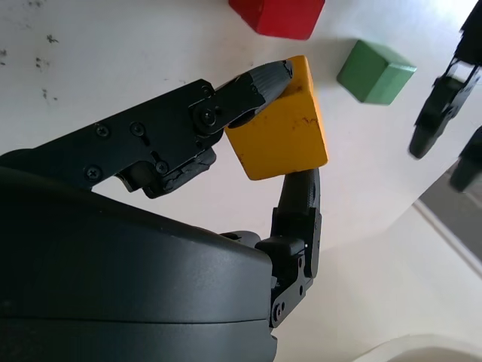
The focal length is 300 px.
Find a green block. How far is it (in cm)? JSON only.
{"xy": [375, 73], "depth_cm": 29.2}
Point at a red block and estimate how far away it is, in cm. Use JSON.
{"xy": [290, 19], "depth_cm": 19.7}
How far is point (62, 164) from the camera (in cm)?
6.9
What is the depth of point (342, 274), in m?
0.81
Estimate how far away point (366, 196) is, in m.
0.59
